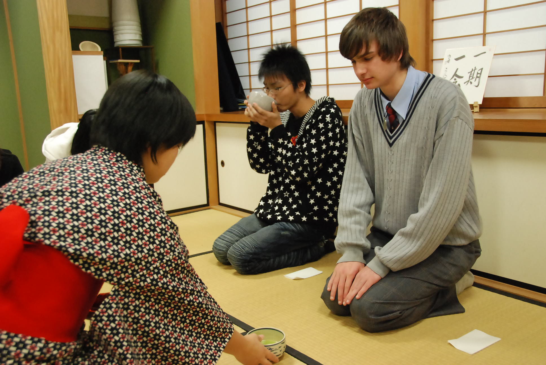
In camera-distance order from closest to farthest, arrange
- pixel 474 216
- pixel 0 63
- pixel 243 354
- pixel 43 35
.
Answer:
pixel 243 354
pixel 474 216
pixel 43 35
pixel 0 63

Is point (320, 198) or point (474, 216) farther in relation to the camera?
point (320, 198)

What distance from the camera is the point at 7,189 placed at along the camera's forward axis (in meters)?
0.95

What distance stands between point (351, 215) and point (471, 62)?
1043mm

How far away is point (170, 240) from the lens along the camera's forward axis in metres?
1.06

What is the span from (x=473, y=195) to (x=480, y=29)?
1124 mm

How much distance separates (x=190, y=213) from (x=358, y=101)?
6.65 ft

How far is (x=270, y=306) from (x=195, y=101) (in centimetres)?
226

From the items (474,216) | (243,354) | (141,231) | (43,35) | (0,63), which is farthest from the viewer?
(0,63)

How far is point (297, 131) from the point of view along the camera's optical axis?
2.48m

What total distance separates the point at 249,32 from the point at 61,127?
7.90 feet

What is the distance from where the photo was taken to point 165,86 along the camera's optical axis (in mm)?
1095

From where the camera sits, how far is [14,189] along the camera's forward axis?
37.2 inches

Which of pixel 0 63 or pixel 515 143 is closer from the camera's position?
pixel 515 143

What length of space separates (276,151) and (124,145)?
1359mm

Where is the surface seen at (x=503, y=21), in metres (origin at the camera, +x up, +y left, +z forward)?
(0.80, -1.15, 2.40)

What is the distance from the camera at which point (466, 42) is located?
2.55m

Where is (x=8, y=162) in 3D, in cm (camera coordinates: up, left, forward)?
(8, 100, 181)

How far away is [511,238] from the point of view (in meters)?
2.05

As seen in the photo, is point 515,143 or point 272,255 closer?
point 515,143

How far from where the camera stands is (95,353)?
3.28 ft

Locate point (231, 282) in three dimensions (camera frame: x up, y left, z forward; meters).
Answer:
(-0.48, 0.20, 2.31)

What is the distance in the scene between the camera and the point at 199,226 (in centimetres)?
330
